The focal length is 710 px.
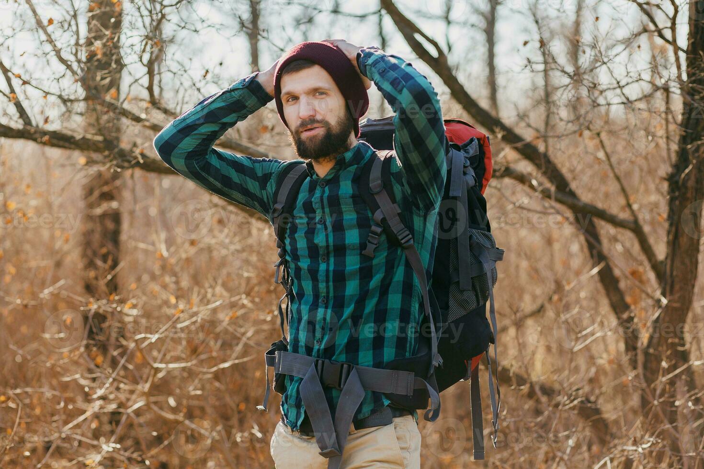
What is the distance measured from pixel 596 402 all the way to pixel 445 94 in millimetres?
3177

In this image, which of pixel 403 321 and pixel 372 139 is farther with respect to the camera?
pixel 372 139

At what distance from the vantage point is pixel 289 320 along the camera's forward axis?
2.72 metres

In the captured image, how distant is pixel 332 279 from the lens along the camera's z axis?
2523 millimetres

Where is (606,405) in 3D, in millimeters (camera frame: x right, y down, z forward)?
(2987, 2004, 8312)

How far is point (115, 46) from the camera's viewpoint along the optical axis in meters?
4.93

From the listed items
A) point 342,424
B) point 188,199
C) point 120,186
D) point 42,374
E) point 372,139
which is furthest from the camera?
point 188,199

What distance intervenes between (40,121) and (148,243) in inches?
187

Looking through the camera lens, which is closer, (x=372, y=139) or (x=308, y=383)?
(x=308, y=383)

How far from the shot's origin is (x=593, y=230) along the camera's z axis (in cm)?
674

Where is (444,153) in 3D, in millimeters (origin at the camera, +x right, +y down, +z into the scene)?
(306, -270, 2352)

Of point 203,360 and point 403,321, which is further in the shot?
point 203,360

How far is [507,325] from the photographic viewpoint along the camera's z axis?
8.22 meters

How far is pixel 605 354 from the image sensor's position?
791 cm

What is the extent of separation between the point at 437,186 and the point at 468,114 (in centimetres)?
389

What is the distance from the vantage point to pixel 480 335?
2.71m

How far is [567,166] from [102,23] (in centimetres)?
429

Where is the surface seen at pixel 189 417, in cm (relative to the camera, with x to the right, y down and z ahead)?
(-173, 195, 755)

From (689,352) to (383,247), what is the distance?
4260mm

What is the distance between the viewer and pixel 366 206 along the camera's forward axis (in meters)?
2.55

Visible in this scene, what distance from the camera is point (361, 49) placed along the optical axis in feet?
8.48

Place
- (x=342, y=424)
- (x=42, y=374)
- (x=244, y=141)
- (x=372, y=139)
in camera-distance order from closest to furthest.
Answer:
1. (x=342, y=424)
2. (x=372, y=139)
3. (x=244, y=141)
4. (x=42, y=374)

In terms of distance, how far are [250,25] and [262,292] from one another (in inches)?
93.9
